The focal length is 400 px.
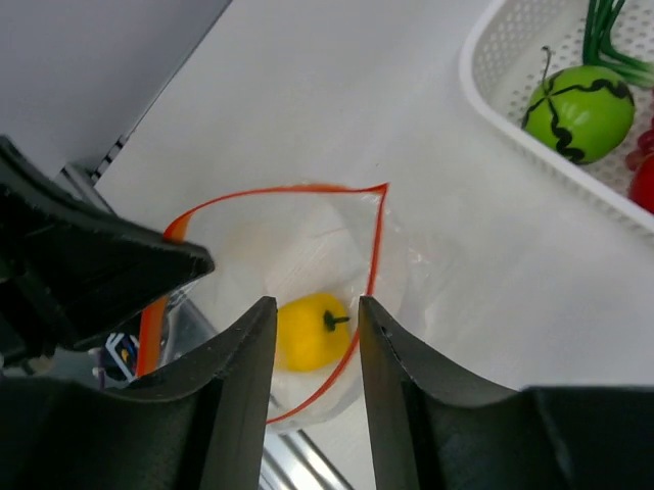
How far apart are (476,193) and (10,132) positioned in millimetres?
632

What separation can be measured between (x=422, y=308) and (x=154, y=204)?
39.3 cm

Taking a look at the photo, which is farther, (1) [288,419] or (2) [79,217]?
(1) [288,419]

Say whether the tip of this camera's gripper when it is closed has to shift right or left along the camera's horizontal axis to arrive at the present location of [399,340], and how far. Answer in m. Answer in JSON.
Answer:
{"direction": "right", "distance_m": 0.021}

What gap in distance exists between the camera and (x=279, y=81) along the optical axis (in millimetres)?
525

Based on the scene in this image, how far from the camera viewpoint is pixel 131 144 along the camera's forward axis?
1.973ft

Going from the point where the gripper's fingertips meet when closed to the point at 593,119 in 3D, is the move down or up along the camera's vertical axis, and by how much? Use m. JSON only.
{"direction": "up", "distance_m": 0.121}

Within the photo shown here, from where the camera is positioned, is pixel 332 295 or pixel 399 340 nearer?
pixel 399 340

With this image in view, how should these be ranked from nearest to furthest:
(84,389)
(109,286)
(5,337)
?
1. (84,389)
2. (5,337)
3. (109,286)

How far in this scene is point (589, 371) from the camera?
1.131ft

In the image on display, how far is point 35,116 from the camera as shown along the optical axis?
572 mm

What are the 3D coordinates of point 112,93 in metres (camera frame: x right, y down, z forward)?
(-0.337, -0.244, 0.624)

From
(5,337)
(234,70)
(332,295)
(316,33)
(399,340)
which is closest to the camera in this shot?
(399,340)

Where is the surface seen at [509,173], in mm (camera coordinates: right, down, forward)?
(184, -76, 401)

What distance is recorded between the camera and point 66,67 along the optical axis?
1.838ft

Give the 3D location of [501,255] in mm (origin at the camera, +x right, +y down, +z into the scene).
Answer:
(170, 7, 388)

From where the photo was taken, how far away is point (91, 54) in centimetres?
57.0

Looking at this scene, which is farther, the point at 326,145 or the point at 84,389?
the point at 326,145

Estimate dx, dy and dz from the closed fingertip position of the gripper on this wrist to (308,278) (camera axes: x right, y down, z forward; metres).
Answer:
(-0.018, 0.014, 0.306)

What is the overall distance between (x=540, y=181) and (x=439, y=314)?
0.16 meters

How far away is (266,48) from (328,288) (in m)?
0.34

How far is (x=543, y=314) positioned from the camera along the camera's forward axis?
14.40 inches

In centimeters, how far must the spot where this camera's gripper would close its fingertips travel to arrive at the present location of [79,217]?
13.0

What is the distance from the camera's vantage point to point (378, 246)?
17.01 inches

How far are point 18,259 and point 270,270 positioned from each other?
1.008ft

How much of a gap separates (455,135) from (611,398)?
43.2 cm

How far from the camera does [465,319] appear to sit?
389 millimetres
